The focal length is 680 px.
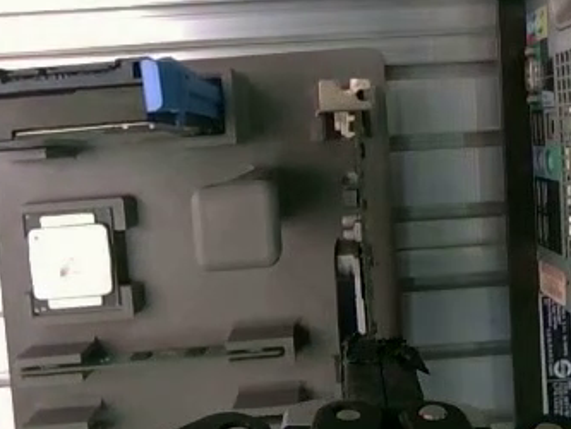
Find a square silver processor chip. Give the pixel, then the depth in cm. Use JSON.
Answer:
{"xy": [72, 256], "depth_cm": 36.9}

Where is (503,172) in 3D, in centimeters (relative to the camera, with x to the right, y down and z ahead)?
(12.3, -2.4, 37.2)

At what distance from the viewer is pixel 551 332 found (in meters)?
0.364

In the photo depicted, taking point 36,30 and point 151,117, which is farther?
point 36,30

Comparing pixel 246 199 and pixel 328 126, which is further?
pixel 328 126

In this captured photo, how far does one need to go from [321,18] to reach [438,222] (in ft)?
0.433

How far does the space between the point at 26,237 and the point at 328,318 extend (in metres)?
0.168

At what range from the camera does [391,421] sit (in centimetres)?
11.7

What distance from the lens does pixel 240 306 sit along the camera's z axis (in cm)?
38.4

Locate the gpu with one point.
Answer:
(359, 299)

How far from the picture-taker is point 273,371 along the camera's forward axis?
38.4 centimetres

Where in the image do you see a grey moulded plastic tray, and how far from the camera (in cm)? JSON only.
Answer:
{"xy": [175, 165], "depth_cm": 37.5}

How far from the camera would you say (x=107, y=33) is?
0.377 meters

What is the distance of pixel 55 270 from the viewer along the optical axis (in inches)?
14.59

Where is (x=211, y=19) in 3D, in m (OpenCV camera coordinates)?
(-0.041, -0.108, 0.373)

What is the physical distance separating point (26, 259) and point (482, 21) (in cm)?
28.3

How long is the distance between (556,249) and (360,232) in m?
0.108

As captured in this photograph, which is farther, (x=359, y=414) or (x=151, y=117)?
(x=151, y=117)

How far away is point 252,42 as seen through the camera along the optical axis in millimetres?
372

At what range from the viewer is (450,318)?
384 millimetres
